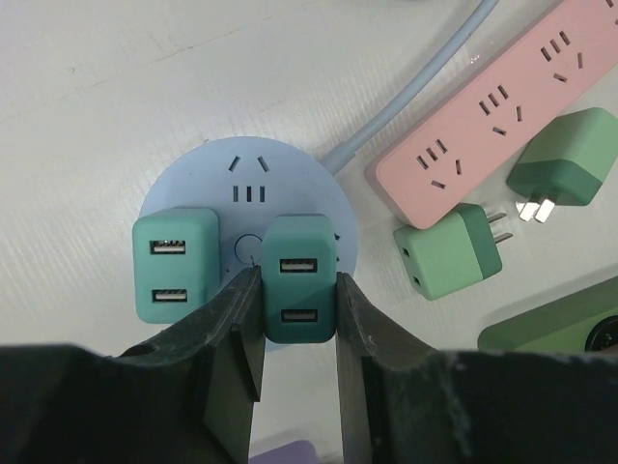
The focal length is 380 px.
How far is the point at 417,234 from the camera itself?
0.20 m

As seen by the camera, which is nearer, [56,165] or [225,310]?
[225,310]

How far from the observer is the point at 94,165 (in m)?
0.20

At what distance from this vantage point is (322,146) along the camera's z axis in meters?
0.21

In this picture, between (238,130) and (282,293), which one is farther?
(238,130)

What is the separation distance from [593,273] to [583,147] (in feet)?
0.33

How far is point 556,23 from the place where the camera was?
0.19 metres

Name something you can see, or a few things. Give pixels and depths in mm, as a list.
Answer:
- dark green plug [300, 253]: 125 mm

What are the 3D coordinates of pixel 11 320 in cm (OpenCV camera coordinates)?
(-16.4, 4.6, 20.2)

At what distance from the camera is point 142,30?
19.1 cm

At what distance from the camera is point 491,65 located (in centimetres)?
18.7

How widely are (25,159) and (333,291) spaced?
17.8 cm

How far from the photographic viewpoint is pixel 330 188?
184 millimetres

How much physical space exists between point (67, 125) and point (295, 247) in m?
0.15

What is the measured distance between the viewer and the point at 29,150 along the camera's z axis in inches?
7.56

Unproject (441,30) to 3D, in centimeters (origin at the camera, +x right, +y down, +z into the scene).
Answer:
(7.1, -11.4, 20.7)

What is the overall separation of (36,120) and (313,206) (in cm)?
14.8
